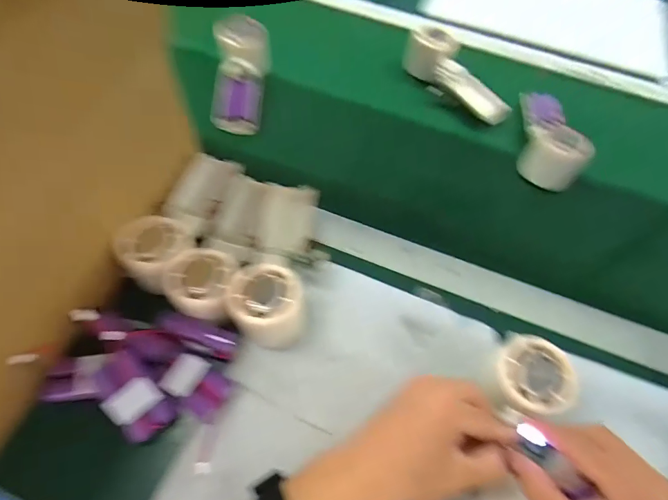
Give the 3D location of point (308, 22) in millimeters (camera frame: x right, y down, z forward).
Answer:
(-42, -366, 633)

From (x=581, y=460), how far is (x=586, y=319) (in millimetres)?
184

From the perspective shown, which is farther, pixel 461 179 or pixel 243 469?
pixel 461 179

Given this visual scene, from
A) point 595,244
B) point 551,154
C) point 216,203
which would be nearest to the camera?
point 216,203

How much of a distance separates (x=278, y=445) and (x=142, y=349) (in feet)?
0.43

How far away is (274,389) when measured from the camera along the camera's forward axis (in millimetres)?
329

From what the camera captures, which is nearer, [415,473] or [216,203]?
[415,473]

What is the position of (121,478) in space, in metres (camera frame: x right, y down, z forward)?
(-0.213, 0.229, 0.394)

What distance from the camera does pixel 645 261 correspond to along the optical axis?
65.2 centimetres

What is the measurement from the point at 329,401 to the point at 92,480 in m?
0.26

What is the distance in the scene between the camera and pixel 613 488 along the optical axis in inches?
9.48

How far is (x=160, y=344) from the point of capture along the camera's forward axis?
1.061 ft

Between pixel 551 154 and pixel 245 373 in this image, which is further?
pixel 551 154

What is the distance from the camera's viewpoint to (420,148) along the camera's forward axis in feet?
1.89

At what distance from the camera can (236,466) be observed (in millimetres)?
298

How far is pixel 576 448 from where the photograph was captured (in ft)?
0.85

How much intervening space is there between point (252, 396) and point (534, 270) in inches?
21.14

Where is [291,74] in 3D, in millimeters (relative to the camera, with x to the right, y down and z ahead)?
(-72, -298, 670)

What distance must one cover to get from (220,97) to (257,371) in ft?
1.20

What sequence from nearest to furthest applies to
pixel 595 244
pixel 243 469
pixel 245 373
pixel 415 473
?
1. pixel 415 473
2. pixel 243 469
3. pixel 245 373
4. pixel 595 244

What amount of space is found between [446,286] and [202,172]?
0.944 feet

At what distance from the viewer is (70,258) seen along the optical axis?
29.7 centimetres

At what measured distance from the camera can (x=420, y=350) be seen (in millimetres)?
355
